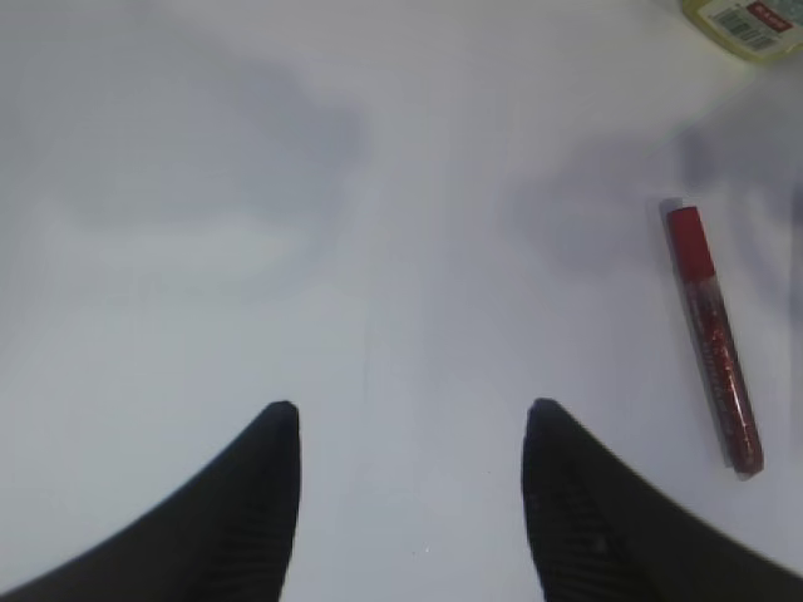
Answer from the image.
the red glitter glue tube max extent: 126 millimetres
